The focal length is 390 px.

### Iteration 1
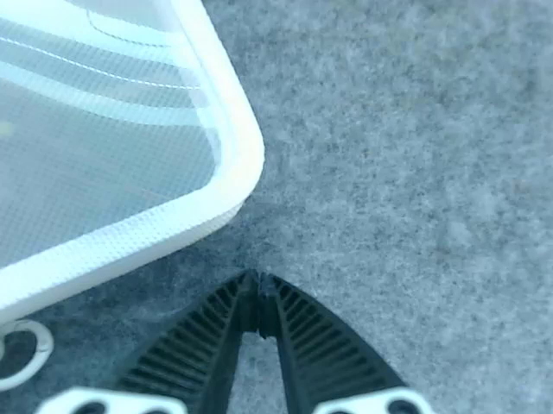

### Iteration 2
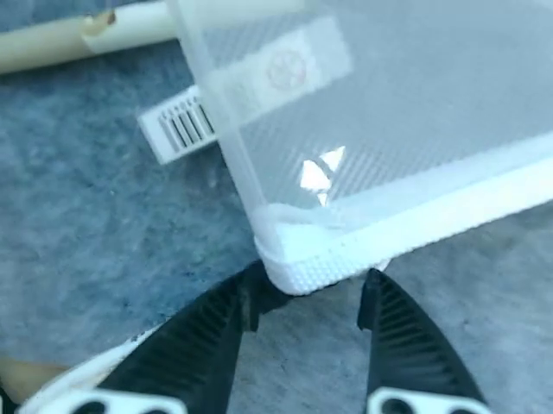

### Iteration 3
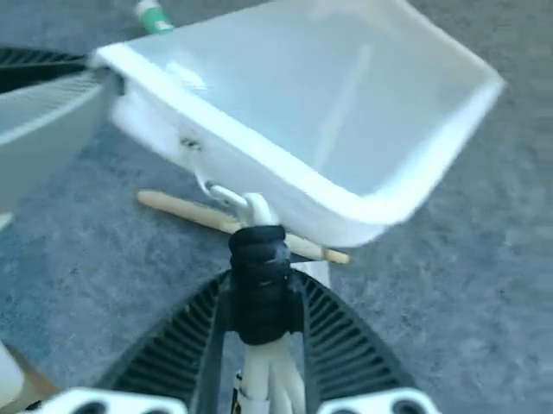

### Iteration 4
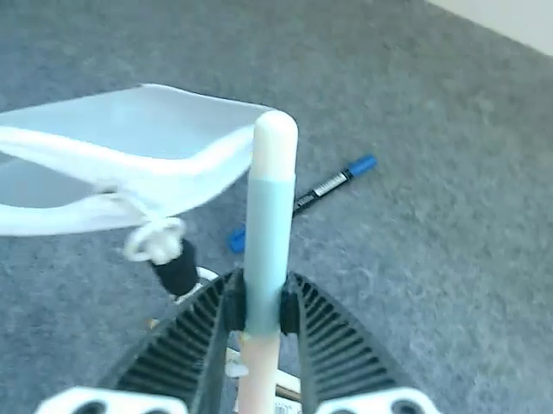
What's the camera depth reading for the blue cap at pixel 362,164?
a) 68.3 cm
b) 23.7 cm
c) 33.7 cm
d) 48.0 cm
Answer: c
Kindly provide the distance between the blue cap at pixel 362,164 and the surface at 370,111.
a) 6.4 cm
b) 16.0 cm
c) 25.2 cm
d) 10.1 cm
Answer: a
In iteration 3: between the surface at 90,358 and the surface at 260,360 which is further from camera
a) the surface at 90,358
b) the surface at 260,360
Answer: a
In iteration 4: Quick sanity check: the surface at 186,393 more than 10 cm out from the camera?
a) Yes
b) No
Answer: b
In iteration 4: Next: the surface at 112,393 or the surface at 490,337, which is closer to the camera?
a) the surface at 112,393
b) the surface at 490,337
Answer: a
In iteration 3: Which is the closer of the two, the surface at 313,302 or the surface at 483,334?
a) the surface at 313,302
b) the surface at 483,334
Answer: a
